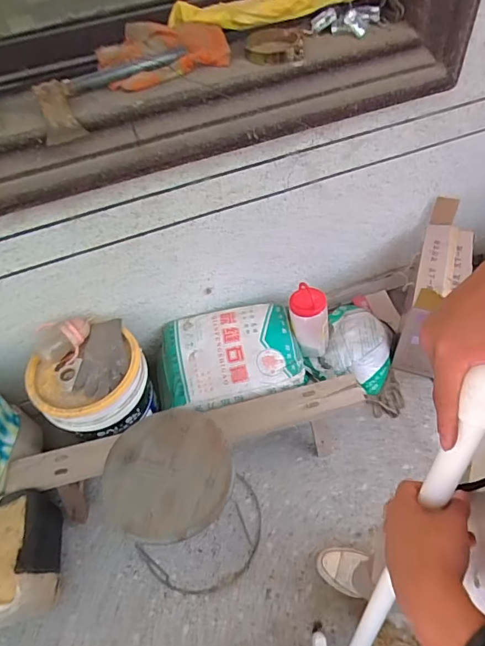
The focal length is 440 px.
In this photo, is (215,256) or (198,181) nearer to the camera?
(198,181)

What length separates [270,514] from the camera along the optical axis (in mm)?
1243

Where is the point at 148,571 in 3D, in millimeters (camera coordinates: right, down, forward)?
(-252, 665, 1165)

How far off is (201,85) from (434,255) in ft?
2.941

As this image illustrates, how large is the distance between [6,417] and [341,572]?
3.100ft

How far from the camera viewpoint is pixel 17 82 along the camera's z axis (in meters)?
0.823

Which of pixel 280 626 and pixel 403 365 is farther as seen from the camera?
pixel 403 365

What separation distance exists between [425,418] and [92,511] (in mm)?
1051

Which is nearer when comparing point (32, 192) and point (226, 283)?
point (32, 192)

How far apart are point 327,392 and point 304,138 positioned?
25.93 inches

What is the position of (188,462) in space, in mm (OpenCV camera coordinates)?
(-113, 293, 911)

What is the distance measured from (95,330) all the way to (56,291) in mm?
142

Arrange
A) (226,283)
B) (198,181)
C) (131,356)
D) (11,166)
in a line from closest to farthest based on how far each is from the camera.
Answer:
(11,166)
(198,181)
(131,356)
(226,283)

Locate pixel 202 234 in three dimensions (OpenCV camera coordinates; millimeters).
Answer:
(-108, -240, 1180)

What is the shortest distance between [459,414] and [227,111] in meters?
0.768

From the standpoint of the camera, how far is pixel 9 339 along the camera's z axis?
1.201 m

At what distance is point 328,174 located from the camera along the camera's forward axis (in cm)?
118.7

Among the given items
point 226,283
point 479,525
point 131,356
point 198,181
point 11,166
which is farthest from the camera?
point 226,283

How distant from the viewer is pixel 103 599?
3.745ft

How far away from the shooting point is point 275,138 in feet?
3.233

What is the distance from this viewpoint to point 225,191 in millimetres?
1106

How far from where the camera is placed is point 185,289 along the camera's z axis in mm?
1305

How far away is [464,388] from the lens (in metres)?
0.338
